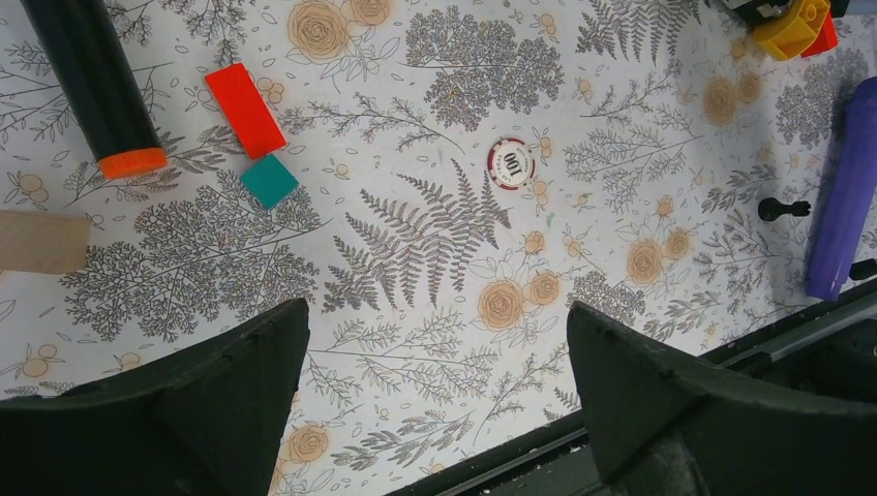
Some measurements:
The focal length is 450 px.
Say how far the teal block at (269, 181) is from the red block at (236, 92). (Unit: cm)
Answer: roughly 5.7 cm
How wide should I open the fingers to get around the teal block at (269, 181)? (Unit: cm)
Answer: Probably around 2.4 cm.
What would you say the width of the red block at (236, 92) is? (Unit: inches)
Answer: I'd say 0.9 in.
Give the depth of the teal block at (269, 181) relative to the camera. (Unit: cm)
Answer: Estimated at 26.9 cm.
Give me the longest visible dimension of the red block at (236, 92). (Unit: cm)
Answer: It measures roughly 5.5 cm.
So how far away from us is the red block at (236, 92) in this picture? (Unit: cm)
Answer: Roughly 26.7 cm.
